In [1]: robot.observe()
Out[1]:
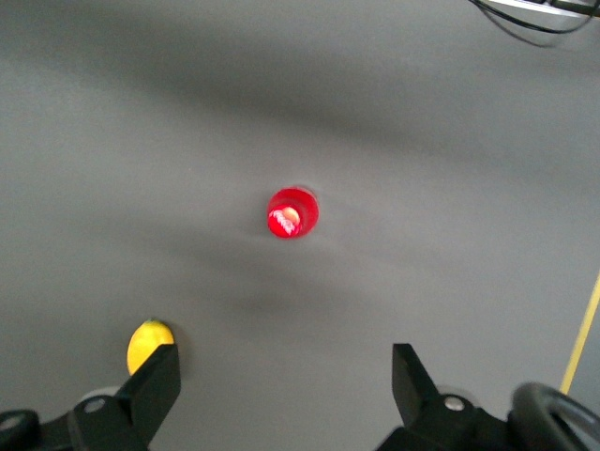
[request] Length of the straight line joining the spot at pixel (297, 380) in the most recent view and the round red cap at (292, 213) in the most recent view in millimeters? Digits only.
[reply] 304
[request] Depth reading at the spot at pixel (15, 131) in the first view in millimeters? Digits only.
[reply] 459
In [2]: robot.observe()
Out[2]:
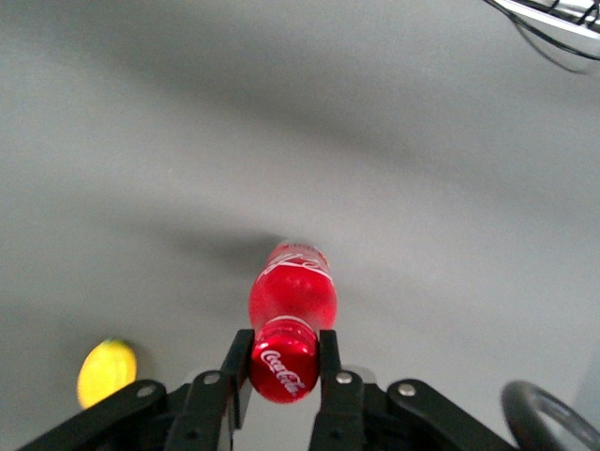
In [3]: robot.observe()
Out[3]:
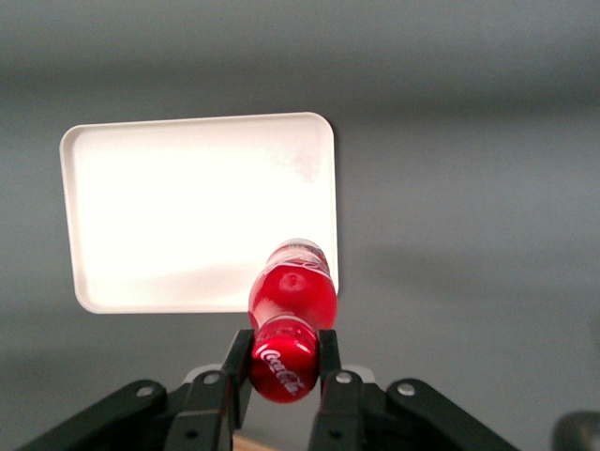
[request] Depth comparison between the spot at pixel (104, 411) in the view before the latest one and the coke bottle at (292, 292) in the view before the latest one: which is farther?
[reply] coke bottle at (292, 292) in the view before the latest one
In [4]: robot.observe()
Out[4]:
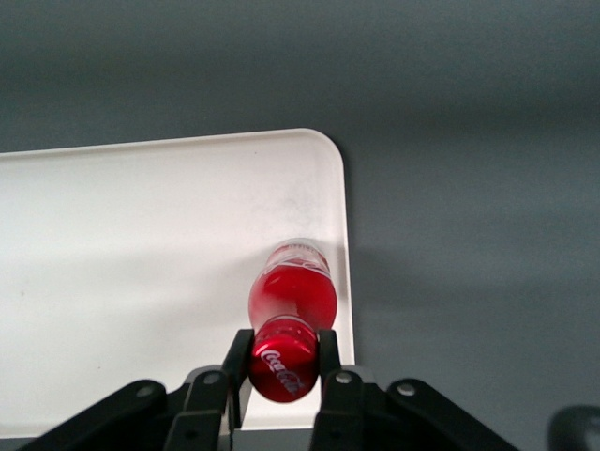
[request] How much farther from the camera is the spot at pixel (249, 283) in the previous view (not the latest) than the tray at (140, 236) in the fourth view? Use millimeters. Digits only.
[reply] 183
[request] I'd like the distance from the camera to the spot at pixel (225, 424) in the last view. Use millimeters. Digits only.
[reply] 106
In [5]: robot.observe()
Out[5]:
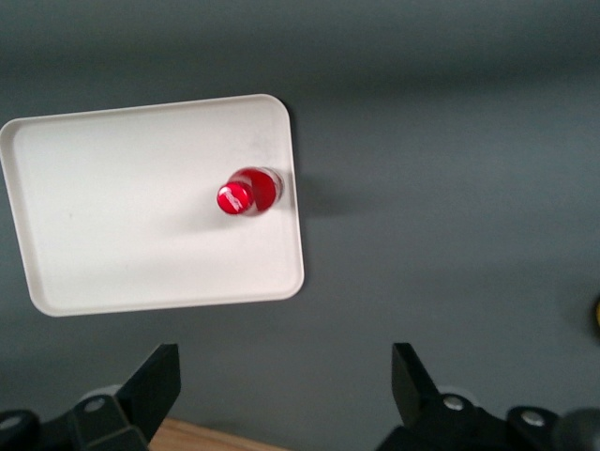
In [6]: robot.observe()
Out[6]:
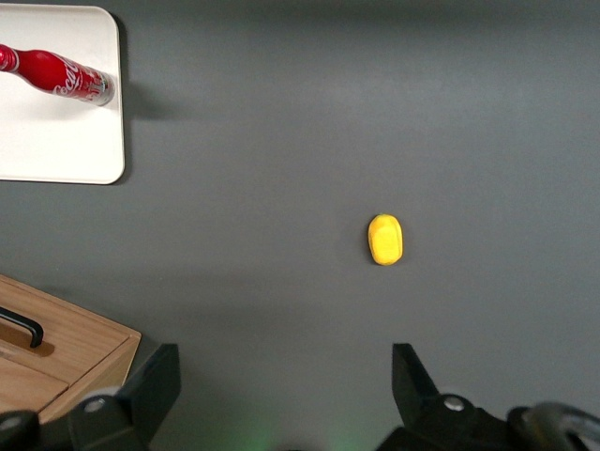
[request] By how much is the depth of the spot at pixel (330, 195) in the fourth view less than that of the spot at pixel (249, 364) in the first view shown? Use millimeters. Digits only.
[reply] 176
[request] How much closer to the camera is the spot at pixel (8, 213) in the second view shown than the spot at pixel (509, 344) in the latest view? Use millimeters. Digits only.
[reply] 213
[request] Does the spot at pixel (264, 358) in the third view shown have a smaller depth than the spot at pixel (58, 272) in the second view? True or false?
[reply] true
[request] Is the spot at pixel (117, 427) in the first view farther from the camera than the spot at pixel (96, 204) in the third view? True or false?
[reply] false
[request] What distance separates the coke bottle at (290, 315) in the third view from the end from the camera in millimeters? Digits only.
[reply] 140
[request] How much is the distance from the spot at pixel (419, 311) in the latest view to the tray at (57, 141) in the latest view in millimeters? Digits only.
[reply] 659
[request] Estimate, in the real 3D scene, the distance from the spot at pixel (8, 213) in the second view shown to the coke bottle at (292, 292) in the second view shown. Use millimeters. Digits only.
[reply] 394
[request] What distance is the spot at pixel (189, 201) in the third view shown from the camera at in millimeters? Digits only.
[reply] 498
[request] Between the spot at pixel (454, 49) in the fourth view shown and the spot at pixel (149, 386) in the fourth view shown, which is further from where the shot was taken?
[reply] spot at pixel (454, 49) in the fourth view shown
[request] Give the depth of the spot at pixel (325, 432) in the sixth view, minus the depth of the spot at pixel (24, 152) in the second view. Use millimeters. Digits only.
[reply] 266
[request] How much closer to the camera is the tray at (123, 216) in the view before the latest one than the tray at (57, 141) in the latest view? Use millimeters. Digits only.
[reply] 104
